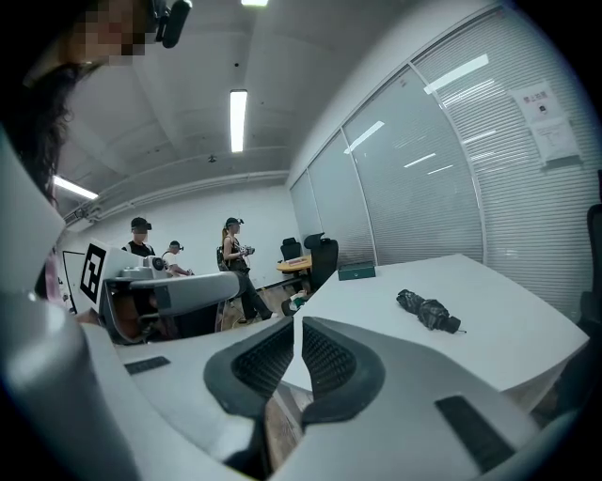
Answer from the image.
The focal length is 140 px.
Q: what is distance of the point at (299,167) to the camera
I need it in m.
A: 2.64 m.
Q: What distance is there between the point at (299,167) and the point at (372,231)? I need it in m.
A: 1.95 m.
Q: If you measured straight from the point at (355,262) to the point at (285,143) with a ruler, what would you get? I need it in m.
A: 3.02 m.
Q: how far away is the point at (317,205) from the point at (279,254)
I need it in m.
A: 1.50 m.
